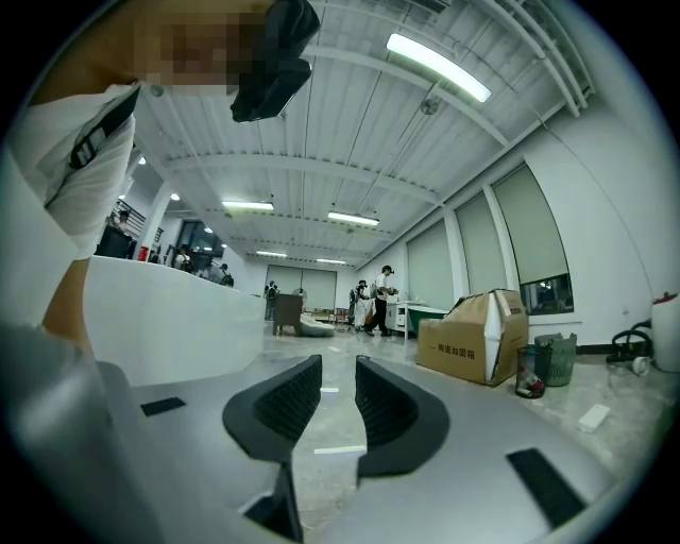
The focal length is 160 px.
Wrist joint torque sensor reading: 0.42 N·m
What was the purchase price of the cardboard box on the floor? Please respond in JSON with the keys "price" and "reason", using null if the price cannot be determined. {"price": null, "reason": "The price of the box cannot be determined from the photo."}
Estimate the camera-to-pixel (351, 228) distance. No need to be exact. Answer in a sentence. In camera coordinates, pixel (351, 228) has a depth of 14 feet.
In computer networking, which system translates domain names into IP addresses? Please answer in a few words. The Domain Name System (DNS).
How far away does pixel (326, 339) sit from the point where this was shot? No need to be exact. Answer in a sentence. Pixel (326, 339) has a depth from the camera of 9 feet.
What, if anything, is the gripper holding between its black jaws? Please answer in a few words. Nothing at all.
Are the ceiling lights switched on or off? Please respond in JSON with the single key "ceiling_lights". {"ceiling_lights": "on"}
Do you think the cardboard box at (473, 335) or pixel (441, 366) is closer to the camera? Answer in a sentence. Between pixel (441, 366) and the cardboard box at (473, 335), the nearer to the camera turns out to be the cardboard box at (473, 335).
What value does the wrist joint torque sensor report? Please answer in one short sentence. The wrist joint torque sensor reports 0.42 N·m.
